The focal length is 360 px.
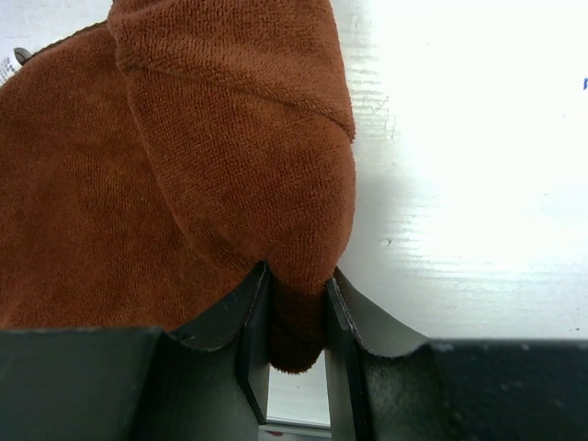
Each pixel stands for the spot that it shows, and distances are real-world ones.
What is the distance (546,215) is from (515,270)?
0.026m

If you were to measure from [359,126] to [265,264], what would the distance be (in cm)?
7.1

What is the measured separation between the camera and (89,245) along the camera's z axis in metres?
0.160

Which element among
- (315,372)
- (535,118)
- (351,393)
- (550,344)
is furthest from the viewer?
(315,372)

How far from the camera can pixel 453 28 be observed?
0.462 feet

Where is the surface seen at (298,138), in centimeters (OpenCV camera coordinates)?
(-0.1, -2.9, 11.8)

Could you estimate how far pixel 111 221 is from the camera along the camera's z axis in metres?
0.157

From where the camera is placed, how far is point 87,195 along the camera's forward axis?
6.21 inches

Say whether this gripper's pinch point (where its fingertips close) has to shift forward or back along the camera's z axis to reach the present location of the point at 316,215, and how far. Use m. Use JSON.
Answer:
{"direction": "back", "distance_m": 0.032}

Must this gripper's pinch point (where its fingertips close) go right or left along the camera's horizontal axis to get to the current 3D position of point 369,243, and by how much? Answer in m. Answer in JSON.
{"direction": "right", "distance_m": 0.032}

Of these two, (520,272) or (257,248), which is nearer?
(257,248)

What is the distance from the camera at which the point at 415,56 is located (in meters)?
0.145

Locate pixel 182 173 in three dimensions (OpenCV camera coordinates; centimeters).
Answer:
(-4.3, -1.9, 12.9)

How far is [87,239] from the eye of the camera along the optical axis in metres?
0.160

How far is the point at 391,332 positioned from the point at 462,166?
99 millimetres

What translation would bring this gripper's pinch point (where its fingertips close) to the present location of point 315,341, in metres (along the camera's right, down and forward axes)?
(0.006, 0.022, -0.024)

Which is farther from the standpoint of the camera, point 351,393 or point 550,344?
point 351,393

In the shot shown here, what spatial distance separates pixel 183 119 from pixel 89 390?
0.109m

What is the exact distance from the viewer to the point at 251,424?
8.5 cm

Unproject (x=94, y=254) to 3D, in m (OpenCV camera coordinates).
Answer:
(-0.092, 0.012, 0.160)

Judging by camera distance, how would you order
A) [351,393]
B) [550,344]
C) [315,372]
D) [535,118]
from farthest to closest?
[315,372]
[535,118]
[351,393]
[550,344]

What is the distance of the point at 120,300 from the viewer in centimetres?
15.7

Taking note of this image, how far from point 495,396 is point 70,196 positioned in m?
0.179

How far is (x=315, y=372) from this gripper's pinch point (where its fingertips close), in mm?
63

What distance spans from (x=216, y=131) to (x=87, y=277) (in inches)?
3.70

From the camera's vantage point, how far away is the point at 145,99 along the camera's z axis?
0.126 metres
